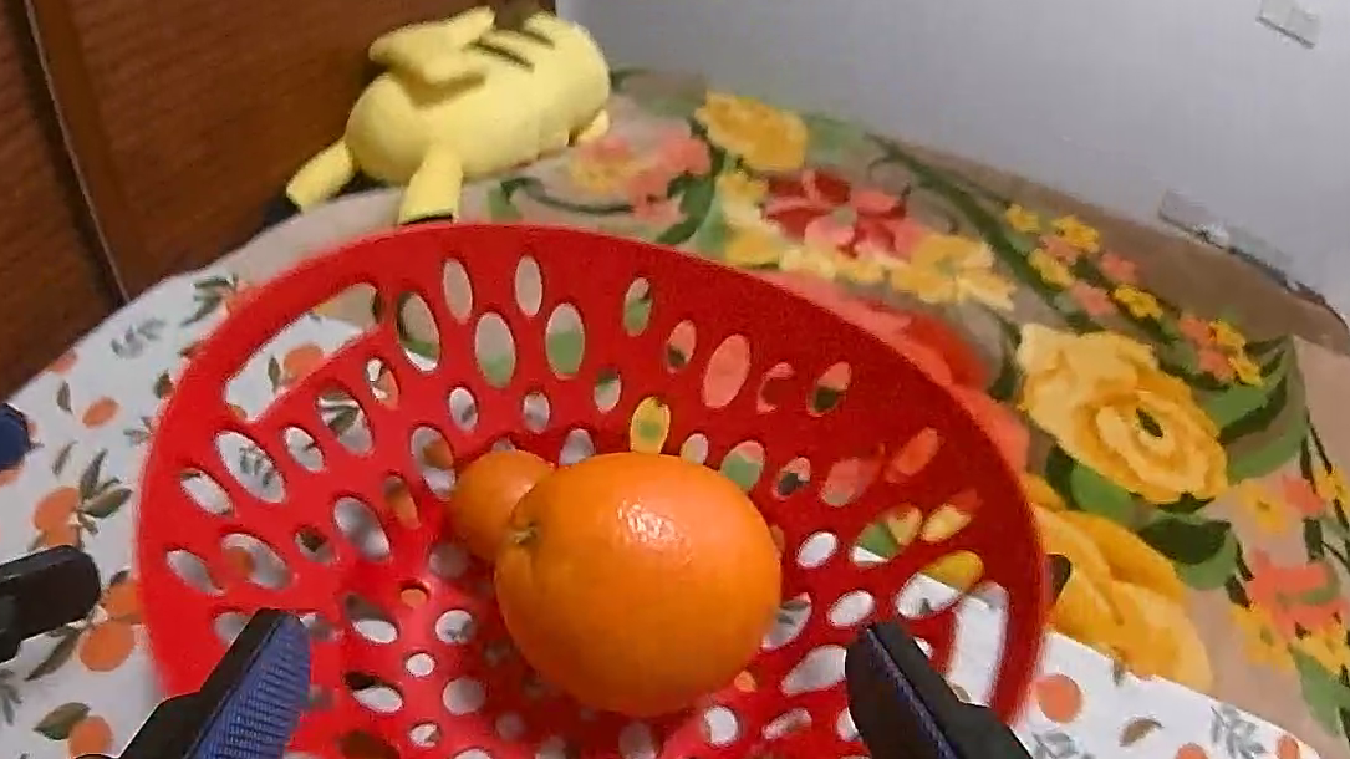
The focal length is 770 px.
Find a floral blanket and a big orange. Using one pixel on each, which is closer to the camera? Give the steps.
Floral blanket: at (1196, 454), depth ≈ 67.9 cm
Big orange: at (636, 572), depth ≈ 19.5 cm
Compare the depths: 19.5 < 67.9
Closer to the camera: big orange
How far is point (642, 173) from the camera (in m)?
1.04
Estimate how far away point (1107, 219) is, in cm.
101.3
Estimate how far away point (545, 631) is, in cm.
20.3
